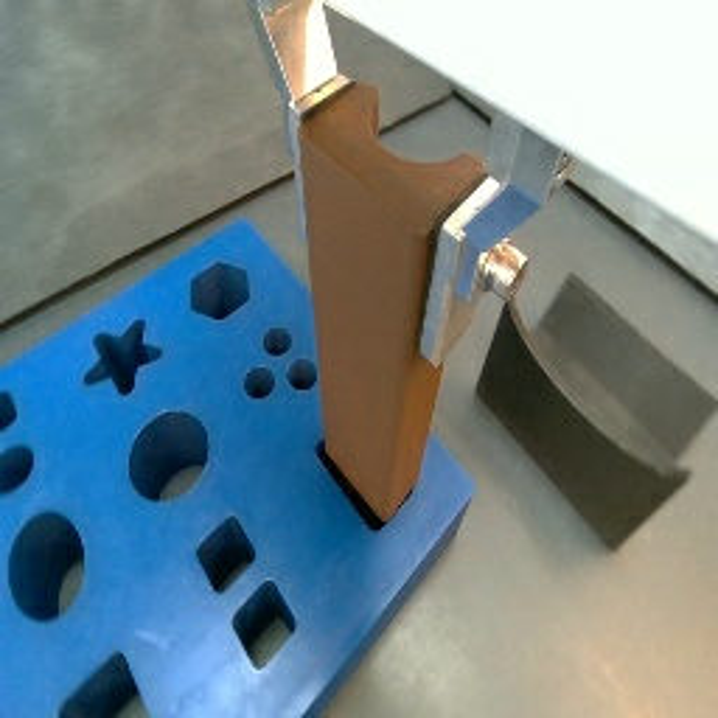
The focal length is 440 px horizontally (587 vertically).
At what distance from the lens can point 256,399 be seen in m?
0.266

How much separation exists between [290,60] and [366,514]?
0.210 m

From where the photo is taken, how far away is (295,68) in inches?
5.11

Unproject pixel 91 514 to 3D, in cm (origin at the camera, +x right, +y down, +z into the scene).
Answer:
(-13.6, 6.0, 22.8)

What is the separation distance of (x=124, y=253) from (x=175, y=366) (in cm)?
15.5

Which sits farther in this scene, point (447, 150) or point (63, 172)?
point (447, 150)

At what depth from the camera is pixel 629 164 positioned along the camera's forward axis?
68mm

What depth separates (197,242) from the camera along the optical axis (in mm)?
402

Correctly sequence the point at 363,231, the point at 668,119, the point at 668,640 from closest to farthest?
the point at 668,119 → the point at 363,231 → the point at 668,640

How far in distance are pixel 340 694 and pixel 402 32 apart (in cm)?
23.9

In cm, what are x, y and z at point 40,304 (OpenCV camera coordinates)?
(-25.5, -3.6, 35.8)

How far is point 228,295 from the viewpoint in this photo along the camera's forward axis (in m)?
0.346

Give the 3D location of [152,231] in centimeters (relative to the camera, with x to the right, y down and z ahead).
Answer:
(-17.7, -8.8, 39.1)

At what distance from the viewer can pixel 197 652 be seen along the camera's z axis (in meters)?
0.200

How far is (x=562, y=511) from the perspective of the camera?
11.57 inches

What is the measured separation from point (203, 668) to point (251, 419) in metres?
0.101

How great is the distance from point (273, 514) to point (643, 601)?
0.752 ft

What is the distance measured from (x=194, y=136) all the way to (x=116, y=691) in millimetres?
335

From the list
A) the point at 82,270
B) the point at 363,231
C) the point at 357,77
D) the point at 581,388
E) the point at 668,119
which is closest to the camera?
the point at 668,119

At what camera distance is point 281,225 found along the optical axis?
1.370 ft

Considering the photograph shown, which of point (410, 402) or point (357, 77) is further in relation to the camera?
point (357, 77)

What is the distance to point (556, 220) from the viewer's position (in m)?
0.441
